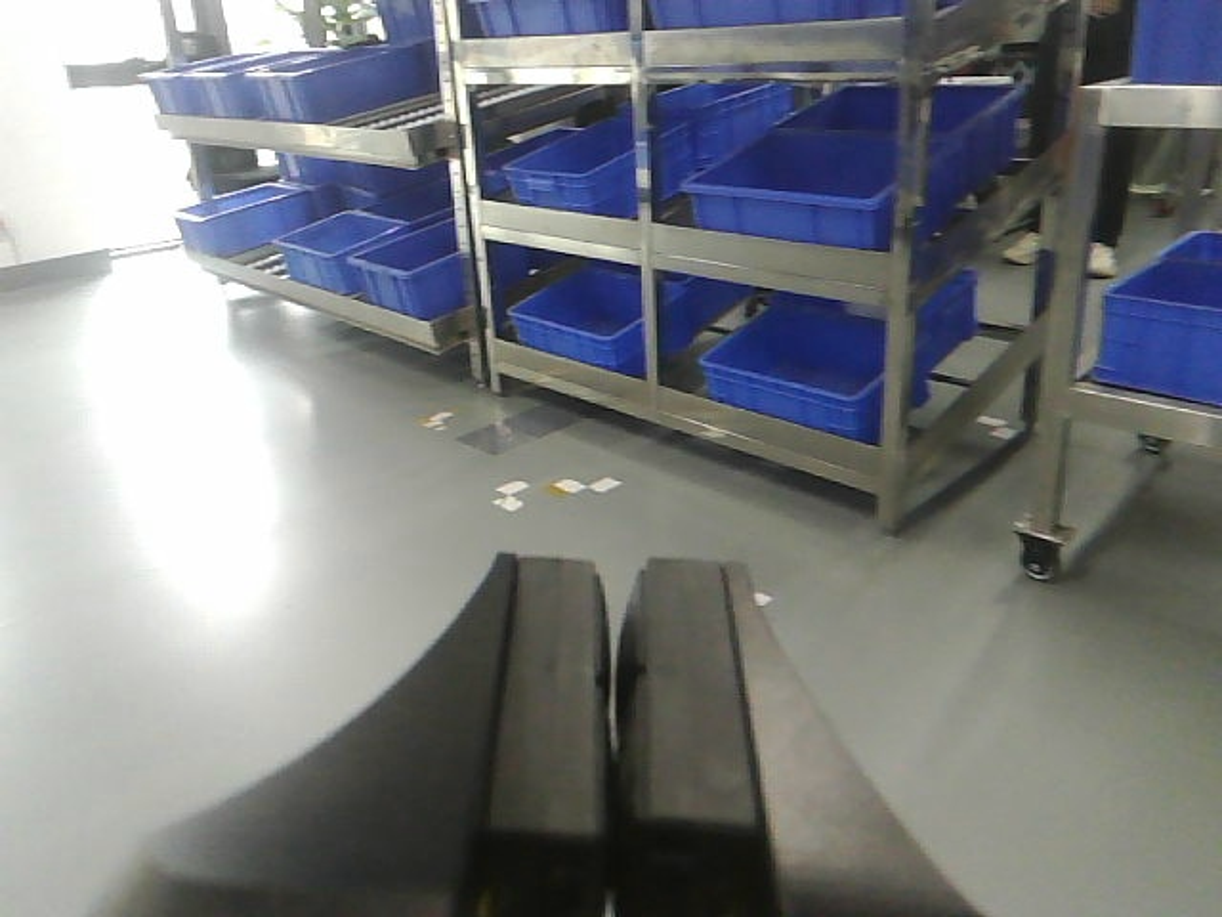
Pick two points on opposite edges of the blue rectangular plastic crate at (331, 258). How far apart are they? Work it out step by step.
True span ≈ 43.1 cm
Edge pixels: (291, 275), (407, 229)
Span in pixels = √((407 − 291)² + (275 − 229)²) = 125 px
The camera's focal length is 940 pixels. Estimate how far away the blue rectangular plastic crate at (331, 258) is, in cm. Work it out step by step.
Distance = focal length × true span / span in pixels = 940 × 43.1 / 125 = 324.1 cm
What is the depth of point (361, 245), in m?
2.919
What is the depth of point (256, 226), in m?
3.561
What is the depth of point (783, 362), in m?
2.259
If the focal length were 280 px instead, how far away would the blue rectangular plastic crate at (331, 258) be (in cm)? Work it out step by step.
Distance = focal length × true span / span in pixels = 280 × 43.1 / 125 = 96.5 cm
